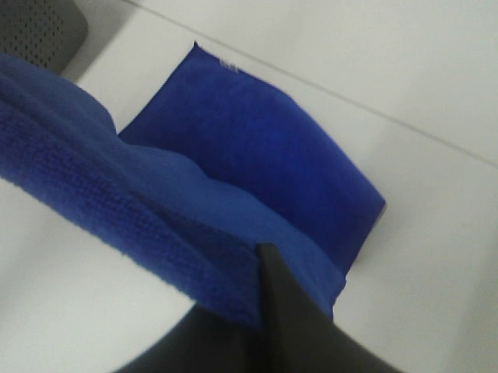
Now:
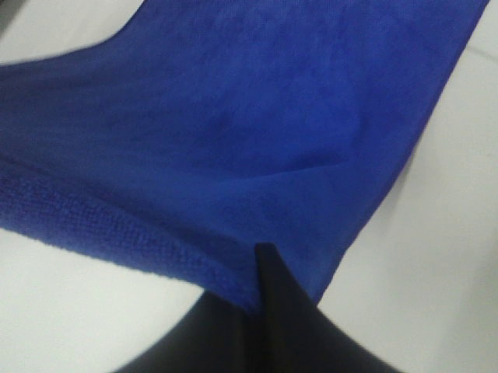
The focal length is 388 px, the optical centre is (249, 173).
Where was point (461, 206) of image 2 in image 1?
[455, 268]
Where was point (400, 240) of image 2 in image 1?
[408, 297]
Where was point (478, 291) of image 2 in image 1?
[474, 340]
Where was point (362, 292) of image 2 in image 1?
[379, 344]
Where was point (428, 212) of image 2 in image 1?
[429, 273]
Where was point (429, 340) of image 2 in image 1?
out of view
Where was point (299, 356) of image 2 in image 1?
on the gripper
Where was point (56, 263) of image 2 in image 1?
[98, 321]
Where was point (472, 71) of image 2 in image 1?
[454, 160]
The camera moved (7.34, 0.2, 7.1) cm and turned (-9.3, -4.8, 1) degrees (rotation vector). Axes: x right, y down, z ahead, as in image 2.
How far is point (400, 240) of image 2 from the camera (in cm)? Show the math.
In image 1: (408, 297)
Lens distortion: small
With the camera's turn undone = (408, 297) rotated by (9.3, 4.8, -1) degrees = (442, 231)
Shift in x = 442 - 400 = 42 px
Pixels from centre = 442 - 249 = 193 px
Depth = (focal length · move right - pixels from centre · move ahead) / shift = (388 · 7.34 - 193 · 7.1) / 42 = (2847.92 - 1370.3) / 42 = 1477.62 / 42 = 35.2 cm
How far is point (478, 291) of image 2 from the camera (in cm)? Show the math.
In image 1: (474, 340)
Lens distortion: small
With the camera's turn undone = (474, 340) rotated by (9.3, 4.8, -1) degrees = (508, 272)
Shift in x = 508 - 478 = 30 px
Pixels from centre = 508 - 249 = 259 px
Depth = (focal length · move right - pixels from centre · move ahead) / shift = (388 · 7.34 - 259 · 7.1) / 30 = (2847.92 - 1838.9) / 30 = 1009.02 / 30 = 33.6 cm
